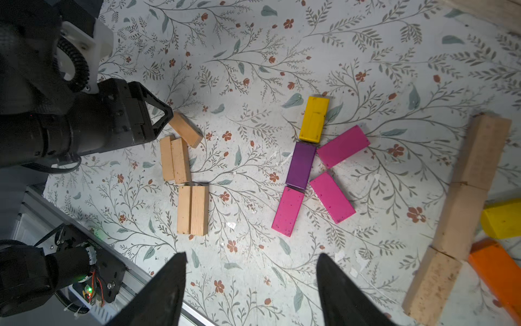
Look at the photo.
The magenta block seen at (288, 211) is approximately 29 millimetres in width.
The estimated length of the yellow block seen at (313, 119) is 62 millimetres.
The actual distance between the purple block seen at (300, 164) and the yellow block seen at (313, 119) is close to 63 millimetres.
